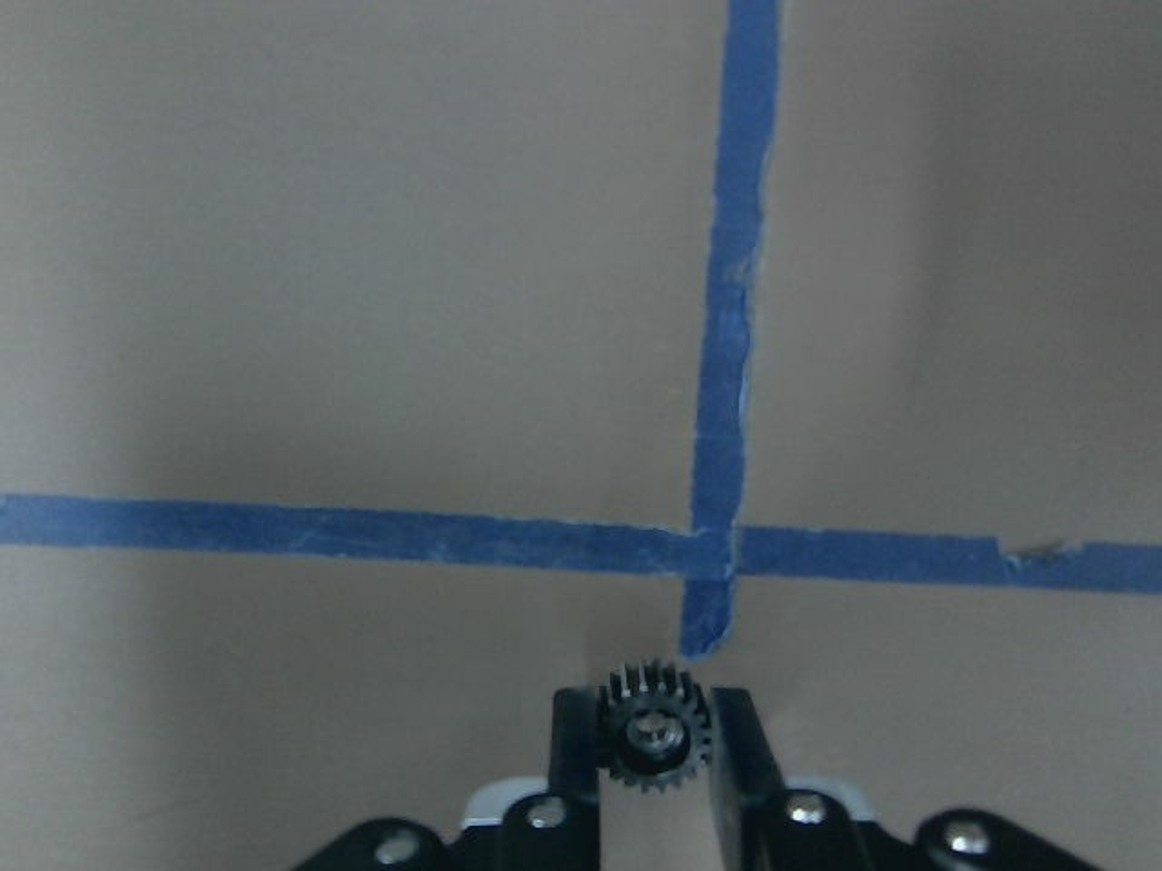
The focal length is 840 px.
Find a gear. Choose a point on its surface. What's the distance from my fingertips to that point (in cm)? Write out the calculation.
Where the fingertips would meet: pixel (651, 740), depth ≈ 16.0 cm
Gear: pixel (650, 706), depth ≈ 14.8 cm
Forward = object depth − fingertip depth = 14.8 − 16.0 = -1.2 cm
Right of the fingertips ≈ -0.1 cm
Down from the fingertips ≈ -1.0 cm
Total distance = √(forward² + right² + down²) = √((-1.2)² + (-0.1)² + (-1.0)²) = 1.6 cm
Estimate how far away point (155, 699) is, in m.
0.169
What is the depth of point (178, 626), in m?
0.166
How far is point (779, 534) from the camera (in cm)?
16.2
